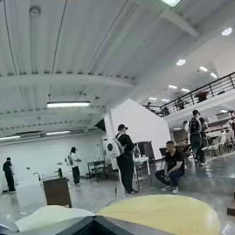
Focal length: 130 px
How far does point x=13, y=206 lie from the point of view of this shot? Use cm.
It's 232.6 cm away.
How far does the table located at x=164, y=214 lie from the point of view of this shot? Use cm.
It's 47.3 cm away.
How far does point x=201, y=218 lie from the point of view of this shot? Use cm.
It's 37.7 cm away.
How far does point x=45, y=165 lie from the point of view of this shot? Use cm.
It's 445.6 cm away.
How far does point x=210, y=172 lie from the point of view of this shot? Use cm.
It's 229.5 cm away.
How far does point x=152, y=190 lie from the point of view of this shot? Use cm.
It's 263.8 cm away.
